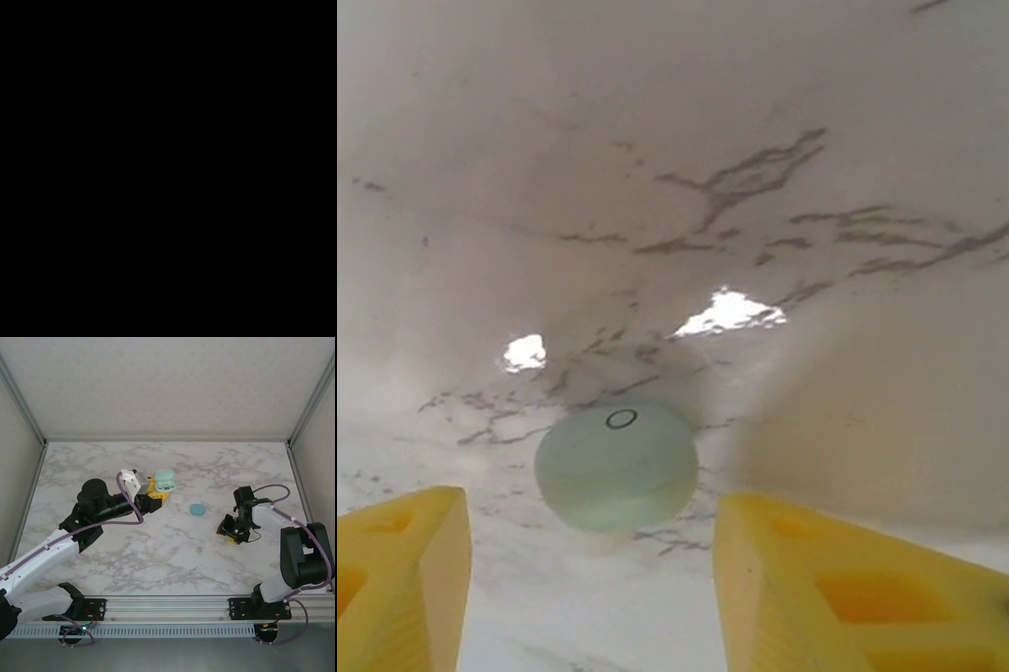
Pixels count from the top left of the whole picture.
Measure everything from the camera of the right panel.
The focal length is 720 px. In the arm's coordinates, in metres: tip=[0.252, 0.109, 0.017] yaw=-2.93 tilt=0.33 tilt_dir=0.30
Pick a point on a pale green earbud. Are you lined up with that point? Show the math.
Pale green earbud: pixel (617, 468)
Where the gripper would land: (596, 510)
Gap right in the image ≈ 0.002 m
Gap up in the image ≈ 0.007 m
Image right, in the arm's axes = (cos(yaw), sin(yaw)) = (cos(-2.93), sin(-2.93)) = (-0.978, -0.210)
Image up, in the arm's axes = (-sin(yaw), cos(yaw)) = (0.210, -0.978)
Move = gap right * image right + gap up * image up = 0.002 * (-0.978, -0.210) + 0.007 * (0.210, -0.978) = (0.000, -0.007) m
New position = tip + move = (0.252, 0.109) + (0.000, -0.007) = (0.252, 0.102) m
Length of the move = sqrt(0.000^2 + (-0.007)^2) = 0.007 m
Lined up (within 0.02 m)? 0.007 < 0.02, so yes
